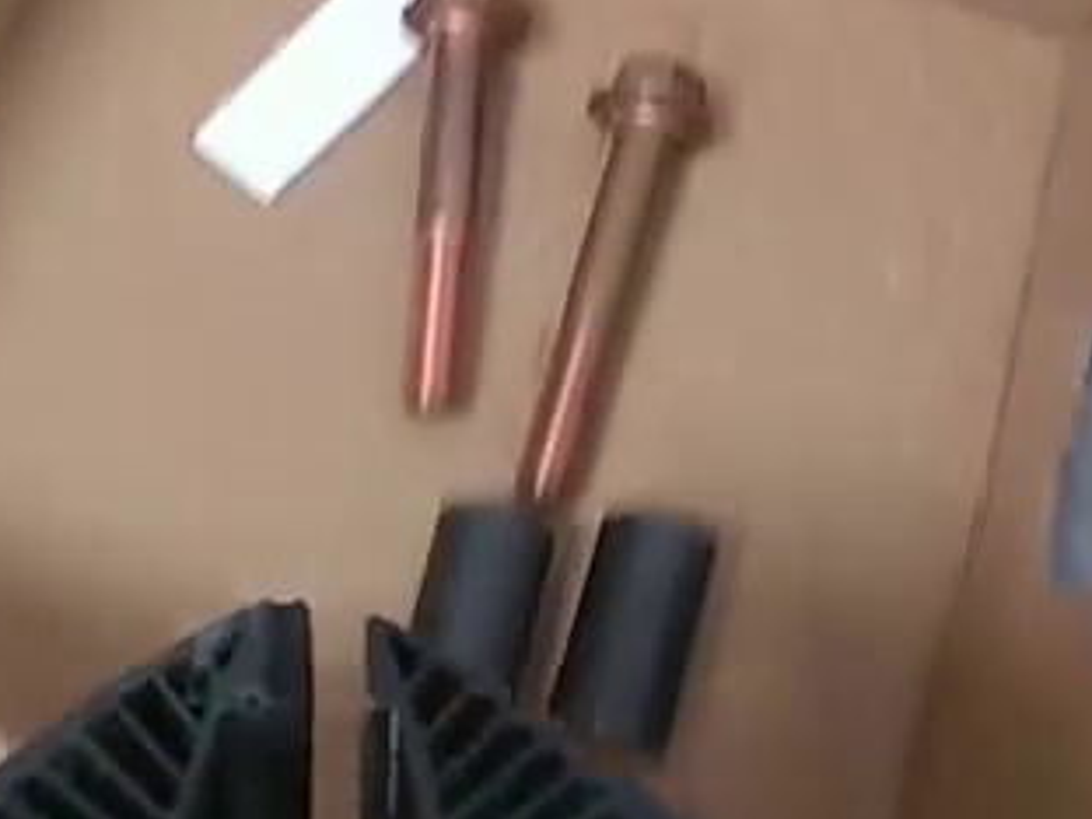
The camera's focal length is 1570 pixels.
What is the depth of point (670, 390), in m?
0.254
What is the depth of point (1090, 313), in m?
0.237
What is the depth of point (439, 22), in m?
0.255
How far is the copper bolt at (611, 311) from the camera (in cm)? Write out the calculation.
Real span ~ 6.8 cm
Edges: (580, 478), (660, 59)
Apparent span = sqrt((660 - 580)**2 + (478 - 59)**2) = 427 px
Distance from the camera = focal length * real span / apparent span = 1570 * 6.8 / 427 = 25.0 cm
